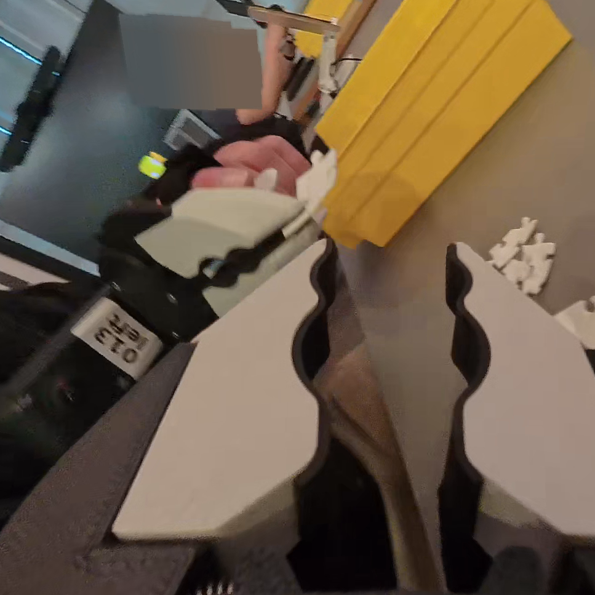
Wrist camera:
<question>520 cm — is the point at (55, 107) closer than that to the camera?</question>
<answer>Yep.</answer>
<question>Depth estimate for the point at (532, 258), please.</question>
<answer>29.6 cm.</answer>
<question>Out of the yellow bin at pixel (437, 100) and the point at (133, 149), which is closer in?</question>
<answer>The yellow bin at pixel (437, 100).</answer>
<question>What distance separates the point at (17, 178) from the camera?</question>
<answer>384.1 cm.</answer>
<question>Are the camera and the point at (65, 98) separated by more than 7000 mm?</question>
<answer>Nope.</answer>
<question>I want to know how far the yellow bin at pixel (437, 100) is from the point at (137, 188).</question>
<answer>358.3 cm.</answer>
